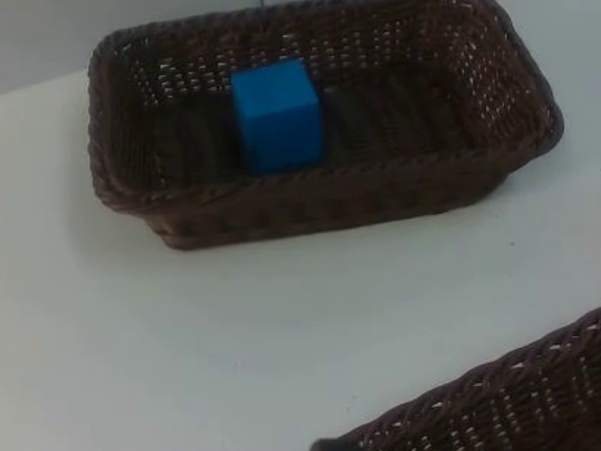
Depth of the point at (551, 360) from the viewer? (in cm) 45.7 centimeters
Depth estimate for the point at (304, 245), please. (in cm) 59.7 centimeters
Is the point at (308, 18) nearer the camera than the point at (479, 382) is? no
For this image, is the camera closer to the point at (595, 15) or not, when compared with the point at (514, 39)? no
